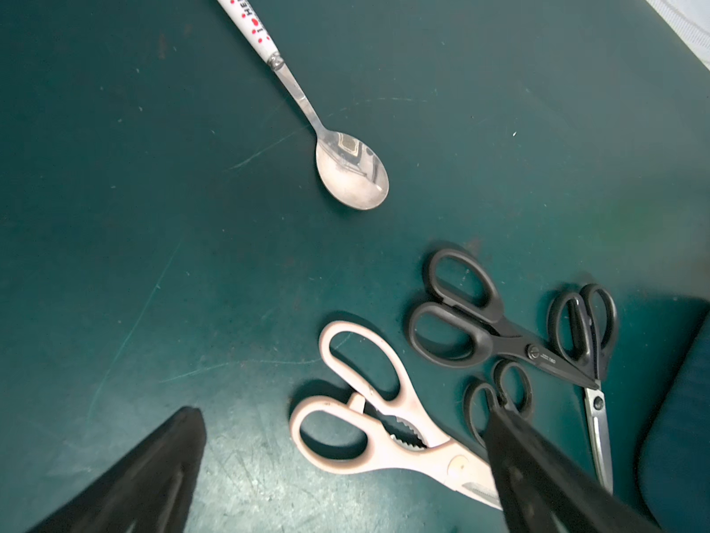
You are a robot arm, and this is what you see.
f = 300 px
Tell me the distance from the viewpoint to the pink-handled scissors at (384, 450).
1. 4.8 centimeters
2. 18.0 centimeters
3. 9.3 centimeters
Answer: 2
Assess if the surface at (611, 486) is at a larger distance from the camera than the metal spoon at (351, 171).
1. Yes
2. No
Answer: 1
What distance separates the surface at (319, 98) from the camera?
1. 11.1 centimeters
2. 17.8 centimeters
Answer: 2
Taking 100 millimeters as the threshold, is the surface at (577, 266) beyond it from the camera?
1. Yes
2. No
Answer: 1
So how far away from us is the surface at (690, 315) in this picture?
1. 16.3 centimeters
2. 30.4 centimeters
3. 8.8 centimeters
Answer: 2
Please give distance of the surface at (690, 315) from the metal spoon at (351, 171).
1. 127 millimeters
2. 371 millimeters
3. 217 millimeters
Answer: 2
